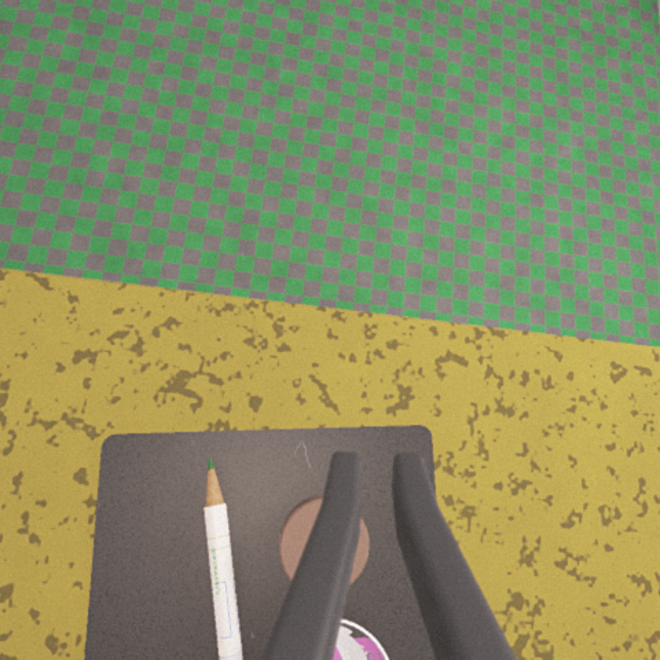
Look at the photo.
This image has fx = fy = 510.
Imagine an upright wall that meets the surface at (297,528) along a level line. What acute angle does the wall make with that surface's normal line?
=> approx. 0 deg
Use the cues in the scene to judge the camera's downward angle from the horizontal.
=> approx. 75 deg
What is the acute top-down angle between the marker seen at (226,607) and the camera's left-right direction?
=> approx. 81 deg
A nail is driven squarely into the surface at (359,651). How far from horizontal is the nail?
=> approx. 46 deg
